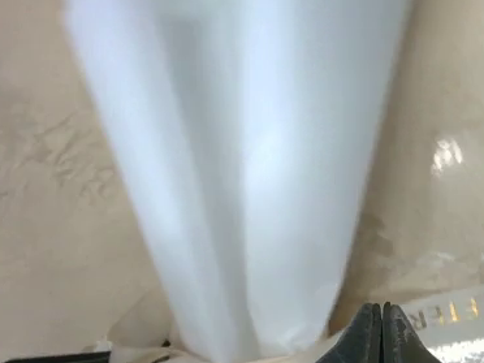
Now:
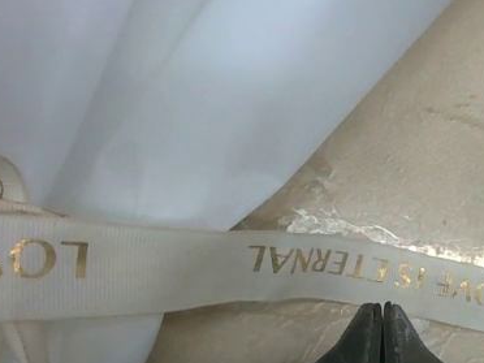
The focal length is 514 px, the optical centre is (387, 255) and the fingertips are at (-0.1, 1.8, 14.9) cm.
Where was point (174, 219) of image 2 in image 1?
[295, 335]
